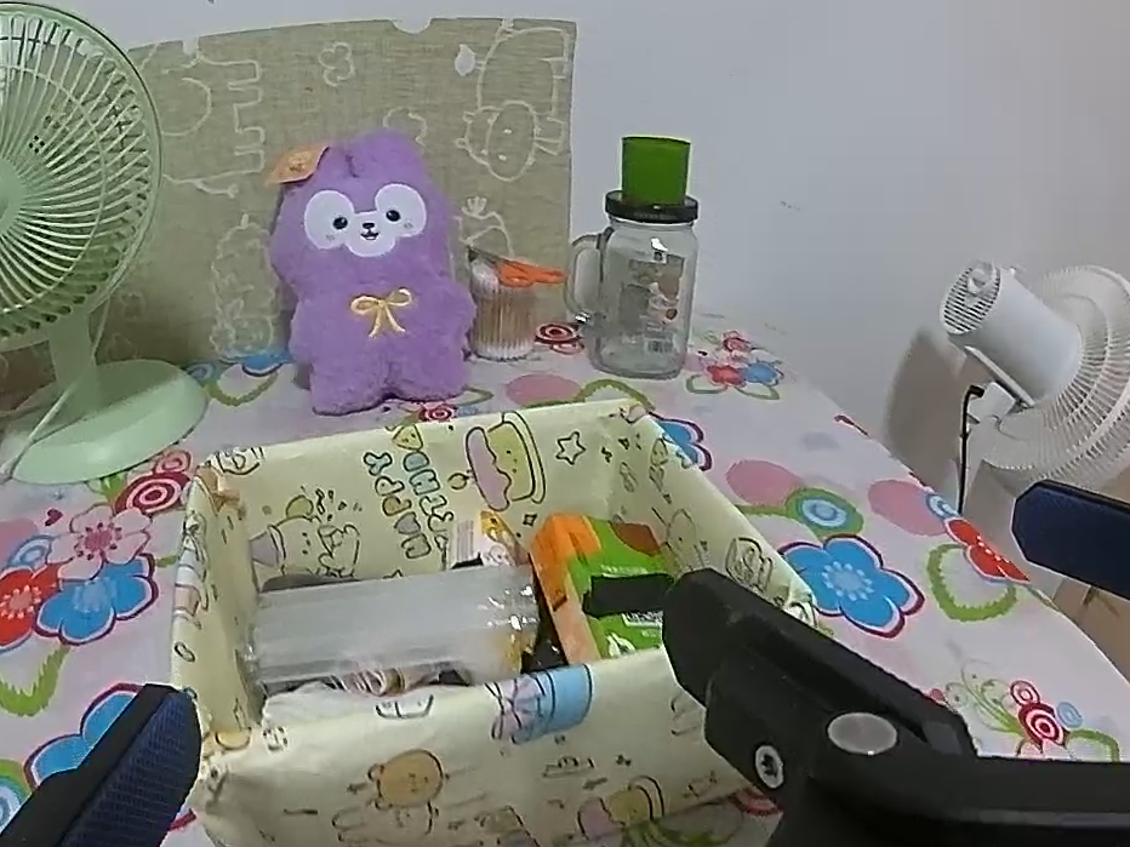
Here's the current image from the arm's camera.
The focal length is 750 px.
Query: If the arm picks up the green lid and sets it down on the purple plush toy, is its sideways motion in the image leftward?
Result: yes
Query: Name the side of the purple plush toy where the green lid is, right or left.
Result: right
